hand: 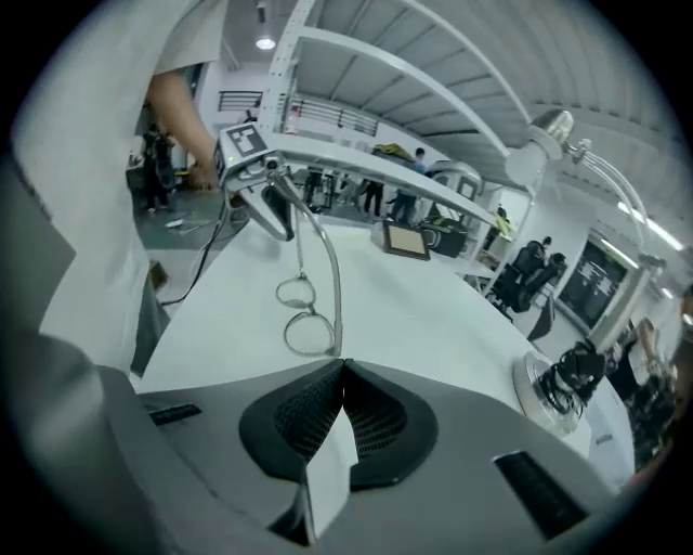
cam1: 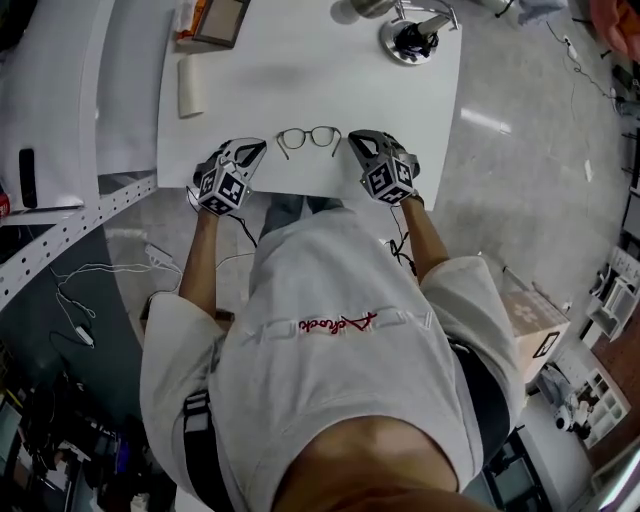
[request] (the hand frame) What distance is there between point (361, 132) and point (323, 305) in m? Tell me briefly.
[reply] A straight line from point (361, 132) to point (323, 305) would be 5.816 m long.
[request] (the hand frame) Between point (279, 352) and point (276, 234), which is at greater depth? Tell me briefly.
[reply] Between point (279, 352) and point (276, 234), the object deeper in the scene is point (276, 234).
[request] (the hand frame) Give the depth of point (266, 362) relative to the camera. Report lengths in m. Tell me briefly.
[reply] Looking through the camera, point (266, 362) is about 0.135 m away.
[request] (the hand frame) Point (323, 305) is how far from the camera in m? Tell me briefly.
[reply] The camera is separated from point (323, 305) by 0.220 m.
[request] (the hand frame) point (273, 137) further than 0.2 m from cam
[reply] Yes.
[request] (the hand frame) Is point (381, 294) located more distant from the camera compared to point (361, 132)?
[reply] No.
